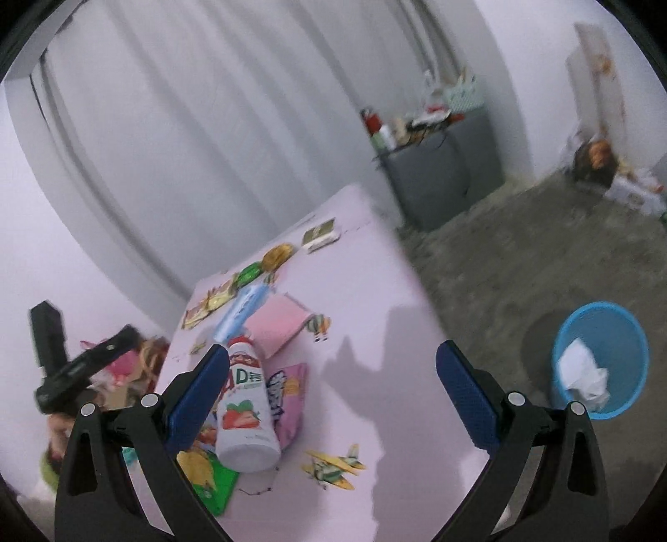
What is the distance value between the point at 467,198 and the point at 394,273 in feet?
3.030

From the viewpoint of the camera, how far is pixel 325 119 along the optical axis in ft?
2.951

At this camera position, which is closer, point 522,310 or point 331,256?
point 331,256

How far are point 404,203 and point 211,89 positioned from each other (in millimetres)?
980

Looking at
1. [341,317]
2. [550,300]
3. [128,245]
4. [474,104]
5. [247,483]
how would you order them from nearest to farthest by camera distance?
[247,483] < [341,317] < [550,300] < [474,104] < [128,245]

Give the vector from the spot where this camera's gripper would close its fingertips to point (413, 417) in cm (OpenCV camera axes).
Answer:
(7.3, 9.0, 6.7)

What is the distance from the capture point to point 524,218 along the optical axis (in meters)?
0.840

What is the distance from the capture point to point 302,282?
0.451 meters

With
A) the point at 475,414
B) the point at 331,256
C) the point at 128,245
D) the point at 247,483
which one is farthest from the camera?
the point at 128,245

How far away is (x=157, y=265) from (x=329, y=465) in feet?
4.510

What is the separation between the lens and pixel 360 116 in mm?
917

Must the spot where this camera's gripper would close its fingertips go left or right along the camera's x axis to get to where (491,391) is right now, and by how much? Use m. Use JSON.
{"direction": "right", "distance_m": 0.053}

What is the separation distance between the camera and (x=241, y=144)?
92.0 centimetres

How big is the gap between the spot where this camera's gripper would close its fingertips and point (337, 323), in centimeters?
20.8

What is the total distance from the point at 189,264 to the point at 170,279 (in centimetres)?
19.2

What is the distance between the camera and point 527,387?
1.547 feet

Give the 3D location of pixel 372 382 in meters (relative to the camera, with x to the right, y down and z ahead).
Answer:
(0.043, 0.108, 0.245)

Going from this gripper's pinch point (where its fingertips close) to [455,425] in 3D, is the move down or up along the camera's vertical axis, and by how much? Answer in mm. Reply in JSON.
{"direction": "down", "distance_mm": 91}

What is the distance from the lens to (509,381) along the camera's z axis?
1.688 ft

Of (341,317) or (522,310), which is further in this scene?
(522,310)

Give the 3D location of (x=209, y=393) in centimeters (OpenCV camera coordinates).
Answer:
(-4.7, 4.5, 8.4)

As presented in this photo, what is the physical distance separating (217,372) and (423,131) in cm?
111.9

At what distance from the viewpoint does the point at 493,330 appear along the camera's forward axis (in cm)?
64.2

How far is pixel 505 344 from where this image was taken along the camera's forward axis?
23.28 inches

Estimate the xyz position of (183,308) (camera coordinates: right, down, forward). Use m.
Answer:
(-0.855, 0.184, 1.311)

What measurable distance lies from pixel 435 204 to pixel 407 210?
0.145 meters

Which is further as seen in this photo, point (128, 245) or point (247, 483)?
point (128, 245)
